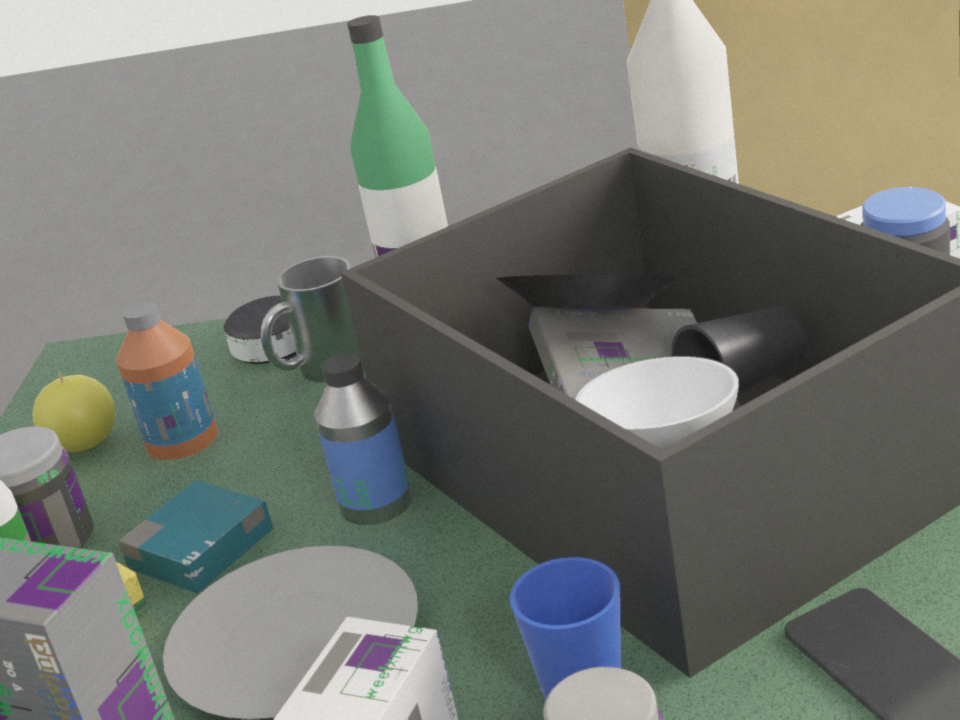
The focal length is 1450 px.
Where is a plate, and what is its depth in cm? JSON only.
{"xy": [277, 625], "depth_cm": 105.1}
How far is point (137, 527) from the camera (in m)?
1.15
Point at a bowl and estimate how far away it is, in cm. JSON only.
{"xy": [663, 397], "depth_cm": 110.1}
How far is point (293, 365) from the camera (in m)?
1.35
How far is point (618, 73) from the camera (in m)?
4.51
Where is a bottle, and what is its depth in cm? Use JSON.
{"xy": [390, 150], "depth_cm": 133.4}
